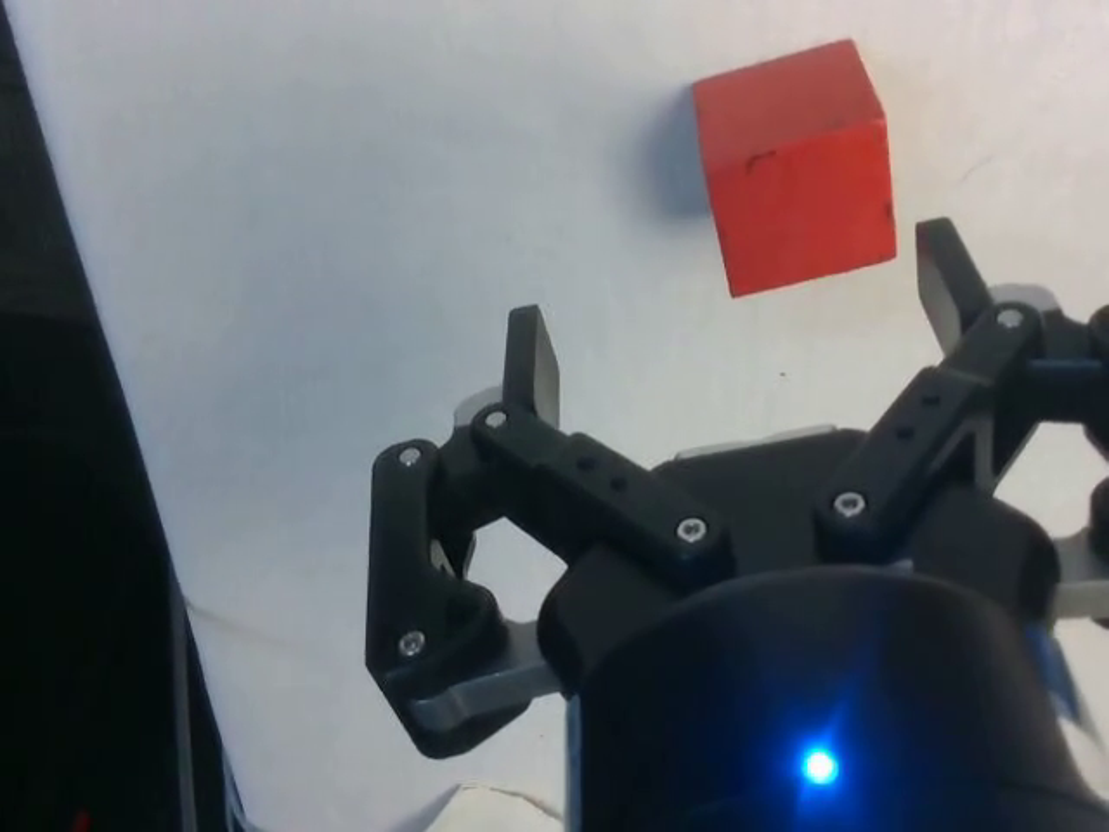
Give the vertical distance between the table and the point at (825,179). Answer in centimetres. 5.1 centimeters
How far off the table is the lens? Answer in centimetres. 31.6 centimeters
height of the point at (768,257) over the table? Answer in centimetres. 5.0 centimeters
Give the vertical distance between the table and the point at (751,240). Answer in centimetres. 5.0 centimeters
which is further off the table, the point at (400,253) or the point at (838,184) The point at (838,184)
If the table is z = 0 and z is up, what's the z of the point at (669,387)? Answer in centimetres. 0.0 centimeters
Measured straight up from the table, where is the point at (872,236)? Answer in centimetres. 5.1 centimeters
